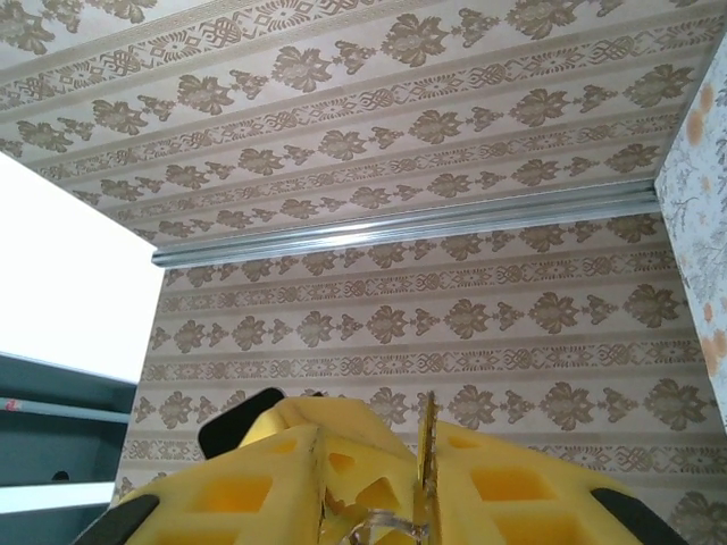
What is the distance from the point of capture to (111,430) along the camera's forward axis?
112.49 inches

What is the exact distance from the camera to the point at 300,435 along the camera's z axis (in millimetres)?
82

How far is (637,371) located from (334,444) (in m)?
0.667

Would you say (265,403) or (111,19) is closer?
(265,403)

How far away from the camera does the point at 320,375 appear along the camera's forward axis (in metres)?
0.773

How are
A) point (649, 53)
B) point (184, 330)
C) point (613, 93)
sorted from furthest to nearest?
point (184, 330) > point (613, 93) > point (649, 53)

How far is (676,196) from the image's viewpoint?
1.848 feet

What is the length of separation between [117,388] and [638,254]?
10.158ft

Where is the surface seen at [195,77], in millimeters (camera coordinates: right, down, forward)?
(-209, -238, 538)

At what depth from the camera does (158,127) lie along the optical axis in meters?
0.620

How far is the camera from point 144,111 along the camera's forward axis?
23.26 inches

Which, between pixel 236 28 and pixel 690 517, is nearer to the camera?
pixel 236 28

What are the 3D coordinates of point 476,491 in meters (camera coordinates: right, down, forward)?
(0.016, 0.032, 0.065)

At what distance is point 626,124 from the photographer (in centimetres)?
59.2

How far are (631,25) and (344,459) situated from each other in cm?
54.7

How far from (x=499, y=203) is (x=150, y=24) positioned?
564 millimetres

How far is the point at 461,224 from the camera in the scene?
0.783 metres
